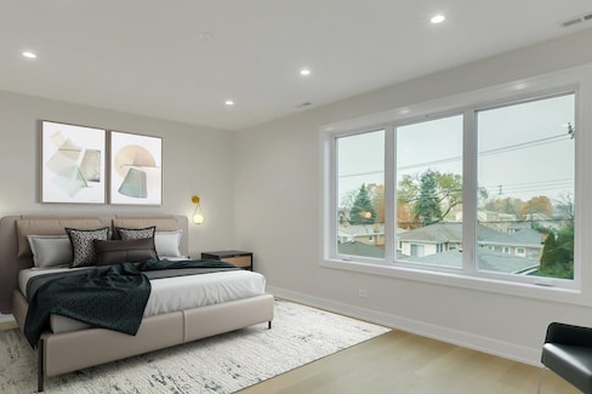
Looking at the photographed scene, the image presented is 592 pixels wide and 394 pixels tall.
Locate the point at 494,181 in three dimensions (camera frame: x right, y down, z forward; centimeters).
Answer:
(183, -14, 348)

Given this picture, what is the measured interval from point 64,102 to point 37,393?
3498 millimetres

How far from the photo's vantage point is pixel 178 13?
8.75 feet

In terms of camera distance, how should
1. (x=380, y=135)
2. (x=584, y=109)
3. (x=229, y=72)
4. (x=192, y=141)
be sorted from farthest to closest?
(x=192, y=141)
(x=380, y=135)
(x=229, y=72)
(x=584, y=109)

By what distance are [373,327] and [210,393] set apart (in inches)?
78.9

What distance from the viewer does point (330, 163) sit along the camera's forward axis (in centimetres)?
492

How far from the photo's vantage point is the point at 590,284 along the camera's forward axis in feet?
9.19

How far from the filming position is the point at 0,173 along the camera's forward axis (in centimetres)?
420

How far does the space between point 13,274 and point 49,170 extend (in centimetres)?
126

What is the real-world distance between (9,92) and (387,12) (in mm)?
4221

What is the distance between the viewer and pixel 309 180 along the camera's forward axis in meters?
5.03

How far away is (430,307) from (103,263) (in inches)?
136

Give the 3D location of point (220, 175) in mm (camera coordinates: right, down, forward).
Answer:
(-1244, -347, 6138)

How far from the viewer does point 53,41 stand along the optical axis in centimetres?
306

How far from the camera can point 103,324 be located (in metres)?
2.73

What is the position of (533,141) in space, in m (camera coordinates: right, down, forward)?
(2.05, -0.48, 3.28)

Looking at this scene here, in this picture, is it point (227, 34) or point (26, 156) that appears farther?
point (26, 156)

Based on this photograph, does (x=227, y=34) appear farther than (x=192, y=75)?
No

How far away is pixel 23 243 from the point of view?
4.10 meters

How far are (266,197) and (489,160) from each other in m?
3.14

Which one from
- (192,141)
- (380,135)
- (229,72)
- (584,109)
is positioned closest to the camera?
(584,109)

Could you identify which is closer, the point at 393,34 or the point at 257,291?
the point at 393,34

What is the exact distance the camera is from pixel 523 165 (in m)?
3.32
